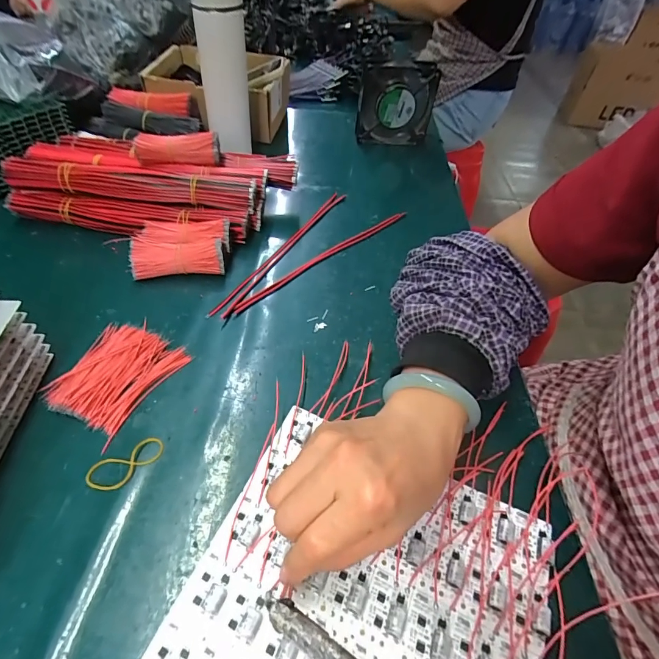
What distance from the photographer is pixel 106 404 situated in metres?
0.310

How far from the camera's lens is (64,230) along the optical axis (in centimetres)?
46.9

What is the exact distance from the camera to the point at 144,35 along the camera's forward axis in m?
0.783

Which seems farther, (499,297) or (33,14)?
(33,14)

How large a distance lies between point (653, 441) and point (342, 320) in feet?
0.832

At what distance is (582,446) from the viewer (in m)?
0.344

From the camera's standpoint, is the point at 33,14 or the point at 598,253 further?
the point at 33,14

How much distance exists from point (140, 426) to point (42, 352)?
121 millimetres

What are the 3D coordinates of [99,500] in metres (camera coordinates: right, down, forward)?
(-0.164, 0.121, 0.264)

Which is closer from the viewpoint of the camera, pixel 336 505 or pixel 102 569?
pixel 336 505

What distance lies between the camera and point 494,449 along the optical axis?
32.1 cm

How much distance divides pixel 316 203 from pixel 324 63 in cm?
54.4

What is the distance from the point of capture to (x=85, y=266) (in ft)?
1.402

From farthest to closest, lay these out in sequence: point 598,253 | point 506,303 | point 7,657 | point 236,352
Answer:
point 236,352 → point 506,303 → point 598,253 → point 7,657

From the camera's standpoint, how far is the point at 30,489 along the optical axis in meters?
0.266

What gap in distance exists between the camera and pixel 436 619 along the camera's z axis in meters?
0.240

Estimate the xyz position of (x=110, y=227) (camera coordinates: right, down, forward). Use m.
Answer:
(-0.279, -0.130, 0.468)

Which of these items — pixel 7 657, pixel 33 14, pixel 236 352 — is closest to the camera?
pixel 7 657

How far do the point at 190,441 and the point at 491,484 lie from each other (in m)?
0.231

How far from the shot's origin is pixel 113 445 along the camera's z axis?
0.292 metres

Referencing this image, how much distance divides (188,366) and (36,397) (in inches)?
4.90

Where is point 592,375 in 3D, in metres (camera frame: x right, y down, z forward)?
(0.267, 0.047, 0.416)

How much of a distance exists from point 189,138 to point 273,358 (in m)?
0.311
